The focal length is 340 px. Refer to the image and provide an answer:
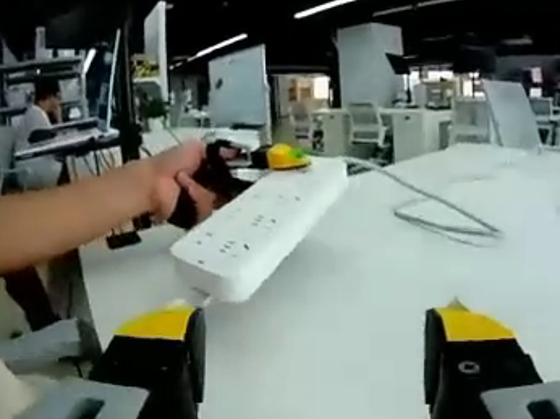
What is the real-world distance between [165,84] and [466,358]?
365.1 cm

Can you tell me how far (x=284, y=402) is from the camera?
0.193 m

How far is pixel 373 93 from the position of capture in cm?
600.5

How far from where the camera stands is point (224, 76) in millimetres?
2816

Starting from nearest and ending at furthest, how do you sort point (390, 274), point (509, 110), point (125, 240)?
point (390, 274) → point (125, 240) → point (509, 110)

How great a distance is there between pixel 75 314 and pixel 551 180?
2.065m

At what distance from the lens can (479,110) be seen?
10.214 ft

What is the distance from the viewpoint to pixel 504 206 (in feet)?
1.569

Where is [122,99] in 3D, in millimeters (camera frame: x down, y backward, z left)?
(-299, -878, 464)

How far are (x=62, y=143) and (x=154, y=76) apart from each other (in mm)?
2839

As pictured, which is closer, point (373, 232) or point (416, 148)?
point (373, 232)

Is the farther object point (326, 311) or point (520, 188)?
point (520, 188)

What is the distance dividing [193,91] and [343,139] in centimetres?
316.6

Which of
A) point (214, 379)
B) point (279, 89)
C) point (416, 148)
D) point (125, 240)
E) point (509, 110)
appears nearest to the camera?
point (214, 379)

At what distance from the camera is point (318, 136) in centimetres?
476.5

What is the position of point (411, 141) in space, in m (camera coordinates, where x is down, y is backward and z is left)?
(-0.716, -3.453, -1.426)

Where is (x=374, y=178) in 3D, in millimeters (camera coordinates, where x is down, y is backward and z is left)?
(-65, -730, -208)

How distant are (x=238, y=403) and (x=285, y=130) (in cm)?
548.2

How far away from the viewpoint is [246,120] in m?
2.632

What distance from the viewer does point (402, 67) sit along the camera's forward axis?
14.538 ft

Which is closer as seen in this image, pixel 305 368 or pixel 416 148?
pixel 305 368

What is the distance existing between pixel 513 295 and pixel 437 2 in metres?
5.706

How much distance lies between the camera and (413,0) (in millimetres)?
4482
